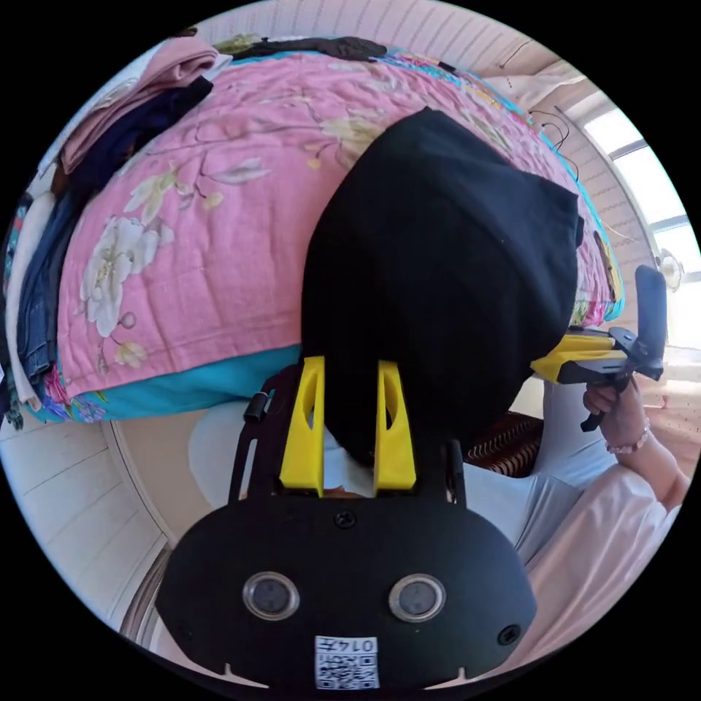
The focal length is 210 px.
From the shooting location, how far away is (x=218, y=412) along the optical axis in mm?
187

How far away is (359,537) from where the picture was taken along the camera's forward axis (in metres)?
0.041

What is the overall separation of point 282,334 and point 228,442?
12.3 centimetres

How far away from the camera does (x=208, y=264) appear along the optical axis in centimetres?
13.1

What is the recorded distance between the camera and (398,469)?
0.064 m

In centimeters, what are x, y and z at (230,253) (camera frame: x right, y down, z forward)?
(-9.7, -8.3, 13.5)

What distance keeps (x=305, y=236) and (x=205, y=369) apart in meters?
0.144

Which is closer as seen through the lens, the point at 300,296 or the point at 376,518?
the point at 376,518

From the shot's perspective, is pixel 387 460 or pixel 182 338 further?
pixel 182 338

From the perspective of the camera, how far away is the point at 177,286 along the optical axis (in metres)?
0.126

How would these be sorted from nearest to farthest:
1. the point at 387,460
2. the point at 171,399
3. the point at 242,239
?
the point at 387,460, the point at 242,239, the point at 171,399

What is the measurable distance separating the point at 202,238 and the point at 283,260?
2.98 inches

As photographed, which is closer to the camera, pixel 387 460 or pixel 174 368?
pixel 387 460

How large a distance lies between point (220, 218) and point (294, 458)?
18.7 centimetres

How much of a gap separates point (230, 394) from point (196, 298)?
98 millimetres

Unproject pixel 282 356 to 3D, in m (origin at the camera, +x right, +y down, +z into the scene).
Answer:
(-0.060, -0.001, 0.171)

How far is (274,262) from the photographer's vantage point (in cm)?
14.5

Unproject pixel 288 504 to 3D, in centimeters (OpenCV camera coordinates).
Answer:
(-1.8, 4.1, 4.8)

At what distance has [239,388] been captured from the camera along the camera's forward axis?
0.582 ft

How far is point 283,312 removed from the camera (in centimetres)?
15.6

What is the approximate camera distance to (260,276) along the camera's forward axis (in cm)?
14.5

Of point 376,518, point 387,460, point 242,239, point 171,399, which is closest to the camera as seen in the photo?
point 376,518
